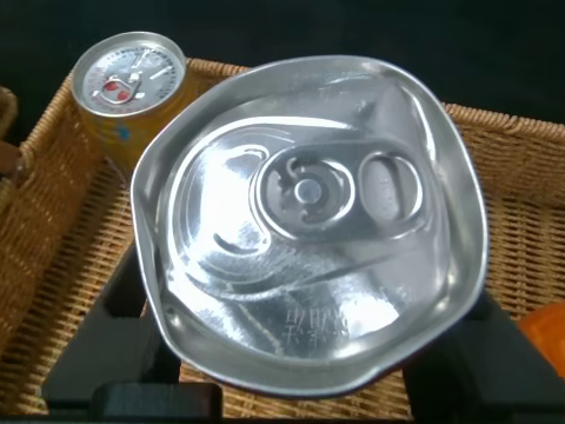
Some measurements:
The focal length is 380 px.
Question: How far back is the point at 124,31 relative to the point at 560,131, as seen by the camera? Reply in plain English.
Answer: Subtracting the depth of the point at 560,131 from that of the point at 124,31 gives 12.2cm.

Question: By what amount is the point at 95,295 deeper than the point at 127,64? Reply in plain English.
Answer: The depth gap between the point at 127,64 and the farther point at 95,295 is 3.6cm.

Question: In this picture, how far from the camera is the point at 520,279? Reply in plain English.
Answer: The depth at the point at 520,279 is 24.8cm.

